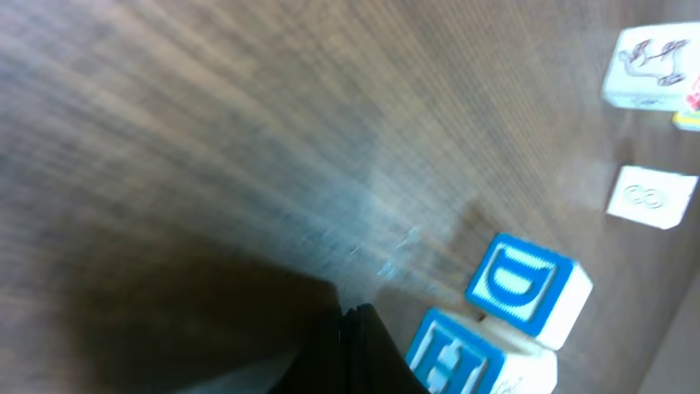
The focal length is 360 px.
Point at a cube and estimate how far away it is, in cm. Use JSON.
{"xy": [531, 286], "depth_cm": 12.3}
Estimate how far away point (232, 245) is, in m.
0.073
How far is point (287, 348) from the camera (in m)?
0.090
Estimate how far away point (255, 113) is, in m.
0.068
